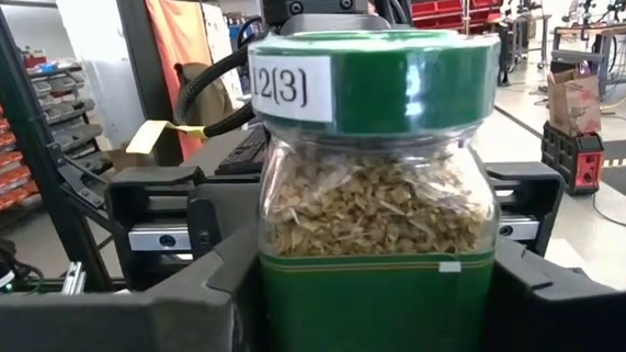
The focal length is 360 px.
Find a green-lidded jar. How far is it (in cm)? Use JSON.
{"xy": [374, 99], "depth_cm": 5.8}
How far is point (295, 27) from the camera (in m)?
0.195
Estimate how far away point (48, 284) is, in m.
0.653
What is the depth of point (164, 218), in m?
0.151
